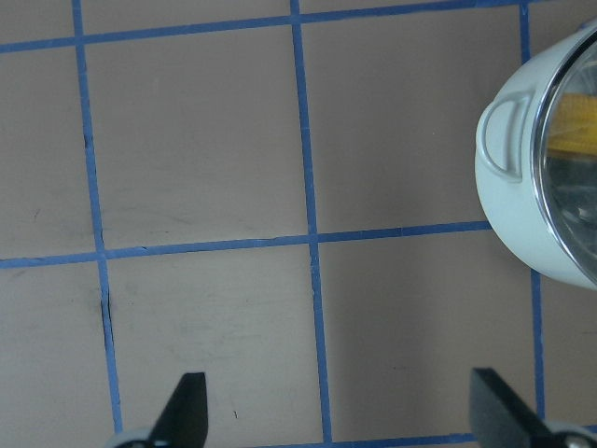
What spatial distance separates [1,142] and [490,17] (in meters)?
0.552

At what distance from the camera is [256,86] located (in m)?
0.469

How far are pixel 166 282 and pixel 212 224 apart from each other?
8.4cm

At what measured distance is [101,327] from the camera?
0.489m

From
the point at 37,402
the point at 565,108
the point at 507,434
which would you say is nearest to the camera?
the point at 507,434

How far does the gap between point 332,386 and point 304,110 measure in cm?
30.8

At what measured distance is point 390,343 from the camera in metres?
0.480

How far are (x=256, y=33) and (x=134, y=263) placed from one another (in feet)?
0.942

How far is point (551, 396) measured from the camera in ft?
1.564

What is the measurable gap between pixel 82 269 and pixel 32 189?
0.105 m

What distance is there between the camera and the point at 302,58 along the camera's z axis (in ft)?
1.528

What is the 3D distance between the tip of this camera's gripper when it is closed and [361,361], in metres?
0.340

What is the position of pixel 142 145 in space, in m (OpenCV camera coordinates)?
(-0.177, -0.086, 0.476)

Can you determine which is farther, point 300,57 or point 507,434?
point 300,57

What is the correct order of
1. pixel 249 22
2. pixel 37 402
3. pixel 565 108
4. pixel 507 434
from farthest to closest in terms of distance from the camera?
pixel 37 402 > pixel 249 22 > pixel 565 108 > pixel 507 434

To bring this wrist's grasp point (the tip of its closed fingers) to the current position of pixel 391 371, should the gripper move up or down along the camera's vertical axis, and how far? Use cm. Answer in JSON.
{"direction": "down", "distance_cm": 10.7}

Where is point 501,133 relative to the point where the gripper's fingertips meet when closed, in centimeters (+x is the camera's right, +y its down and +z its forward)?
(15.5, -13.3, 20.1)

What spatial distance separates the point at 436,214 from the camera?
47.0 centimetres

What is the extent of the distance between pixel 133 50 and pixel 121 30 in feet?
0.085

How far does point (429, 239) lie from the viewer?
47.2cm

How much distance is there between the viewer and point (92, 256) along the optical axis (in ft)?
1.591

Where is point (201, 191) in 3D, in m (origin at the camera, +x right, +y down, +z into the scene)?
(-0.111, -0.035, 0.477)

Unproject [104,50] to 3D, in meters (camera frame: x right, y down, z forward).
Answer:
(-0.216, -0.189, 0.472)

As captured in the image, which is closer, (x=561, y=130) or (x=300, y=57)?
(x=561, y=130)

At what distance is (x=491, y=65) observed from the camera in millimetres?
460

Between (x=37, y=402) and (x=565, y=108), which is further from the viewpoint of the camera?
(x=37, y=402)

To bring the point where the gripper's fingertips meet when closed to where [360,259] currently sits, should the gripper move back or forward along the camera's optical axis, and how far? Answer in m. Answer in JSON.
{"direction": "forward", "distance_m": 0.315}
